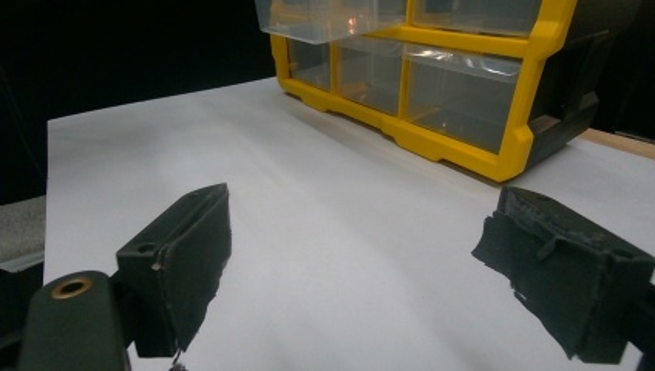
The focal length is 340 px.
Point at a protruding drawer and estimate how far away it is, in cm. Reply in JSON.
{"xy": [332, 19], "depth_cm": 28.1}
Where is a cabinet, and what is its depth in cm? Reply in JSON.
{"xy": [464, 155], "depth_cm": 30.5}
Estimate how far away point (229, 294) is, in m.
0.21
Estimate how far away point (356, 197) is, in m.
0.29
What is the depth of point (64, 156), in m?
0.39
